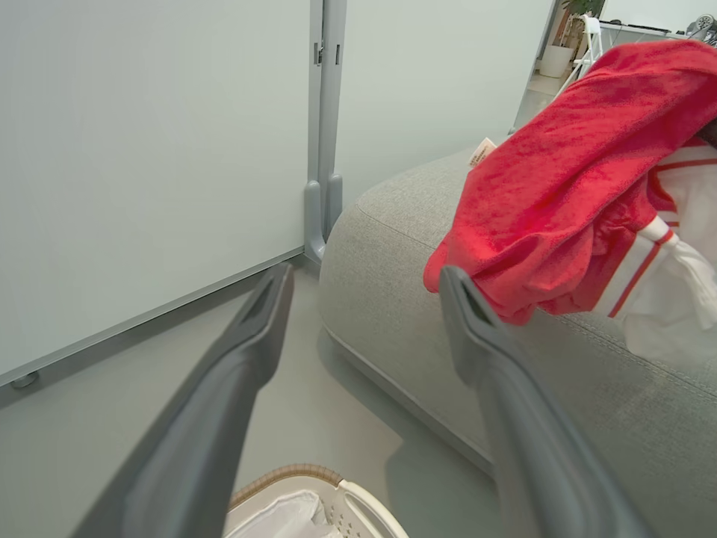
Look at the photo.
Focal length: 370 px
| more distant: the garment seen at (565, 186) or the seat seen at (400, 299) | The seat. |
| additional distance the point at (476, 75) beyond the point at (102, 465) | 21.5 in. |
| distance camera to the point at (113, 446) | 20.5 in. |
| spatial distance the seat seen at (400, 299) to the point at (676, 397) | 11.1 in. |
| camera depth of the point at (140, 242) | 22.8 in. |
| the point at (136, 128) or the point at (676, 397) farther away | The point at (136, 128). |
| the point at (558, 327) distance from lens | 14.3 in. |
